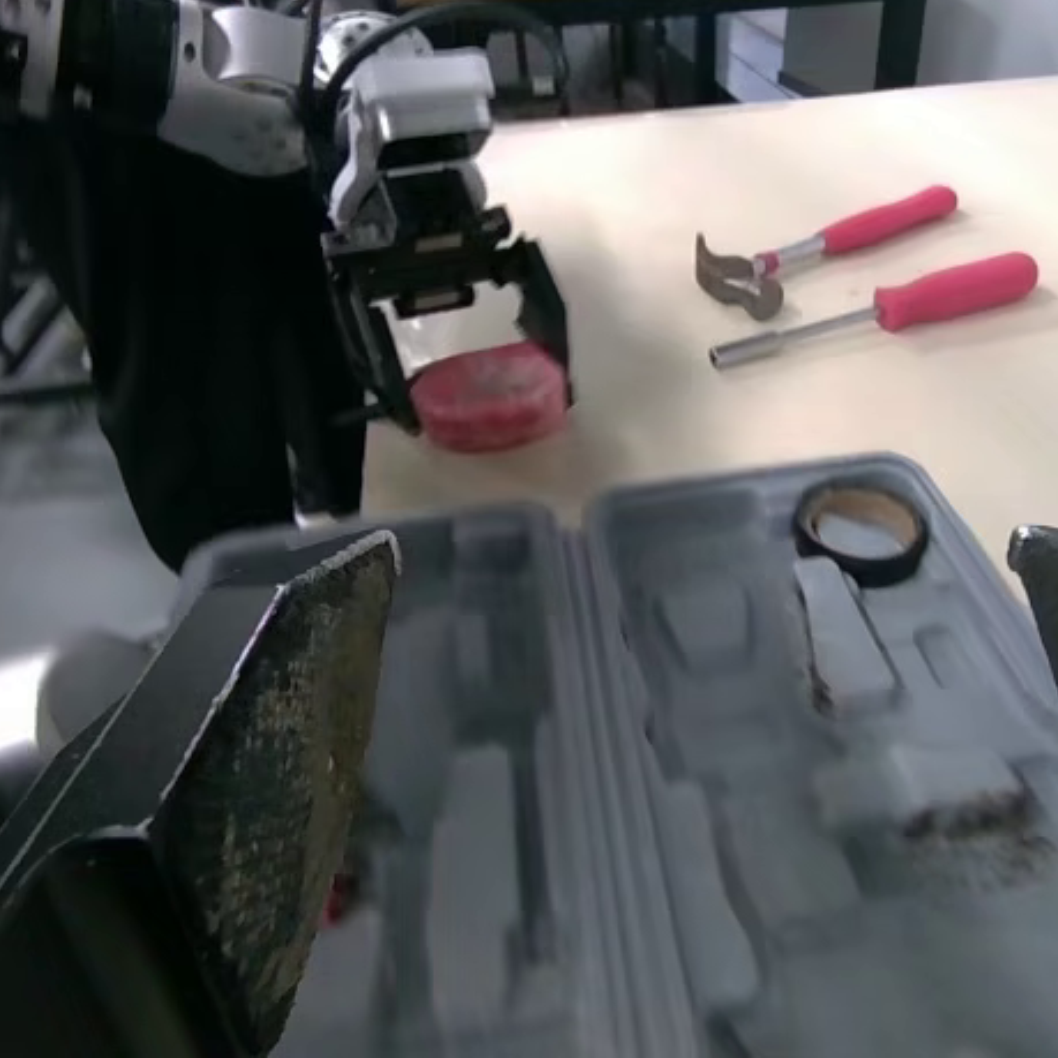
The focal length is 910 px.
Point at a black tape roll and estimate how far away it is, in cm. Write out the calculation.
Position in the image: (860, 503)
Edges: (803, 501), (920, 560)
Apparent span = √((920 - 803)² + (560 - 501)²) = 131 px
Real span ≈ 4.2 cm
Depth = focal length · real span / apparent span = 910 · 4.2 / 131 = 29.2 cm
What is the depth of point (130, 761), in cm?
5.8
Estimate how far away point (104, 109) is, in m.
0.35
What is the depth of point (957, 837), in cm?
22.7
